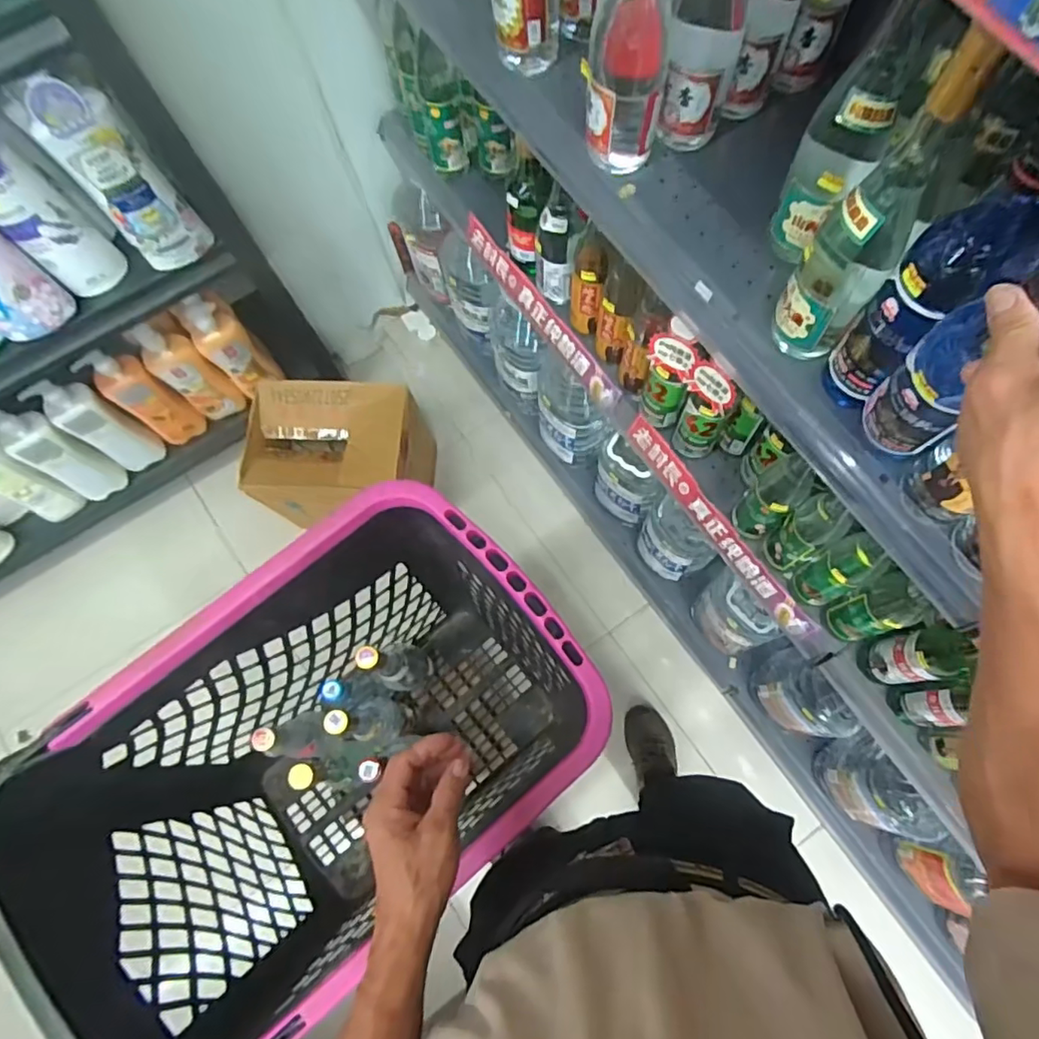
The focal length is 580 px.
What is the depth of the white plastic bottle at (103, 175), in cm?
84.0
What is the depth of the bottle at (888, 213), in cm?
45.7
